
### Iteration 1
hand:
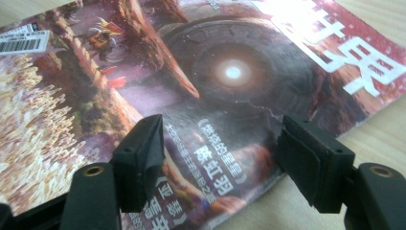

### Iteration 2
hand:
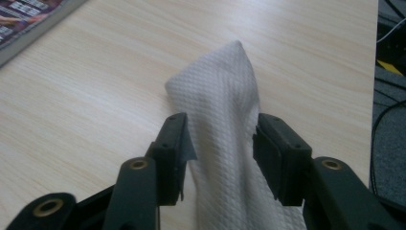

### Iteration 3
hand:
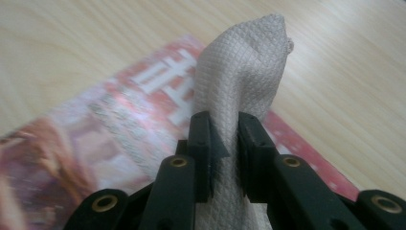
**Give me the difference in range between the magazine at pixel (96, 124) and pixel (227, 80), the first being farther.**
0.02 m

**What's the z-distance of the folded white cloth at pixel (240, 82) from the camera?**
0.09 m

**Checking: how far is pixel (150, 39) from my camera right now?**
0.15 m

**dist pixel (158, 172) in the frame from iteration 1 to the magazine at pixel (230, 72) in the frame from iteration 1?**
0.07 m

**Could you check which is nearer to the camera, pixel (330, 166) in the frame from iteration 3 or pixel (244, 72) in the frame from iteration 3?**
pixel (244, 72) in the frame from iteration 3

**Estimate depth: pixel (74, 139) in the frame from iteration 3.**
0.10 m

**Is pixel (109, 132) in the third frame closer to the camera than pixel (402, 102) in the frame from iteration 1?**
yes

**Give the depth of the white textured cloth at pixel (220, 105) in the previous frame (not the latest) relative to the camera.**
0.11 m

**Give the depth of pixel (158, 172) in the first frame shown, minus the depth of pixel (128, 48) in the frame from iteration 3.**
-0.06 m

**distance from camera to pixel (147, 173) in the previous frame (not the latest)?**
0.06 m

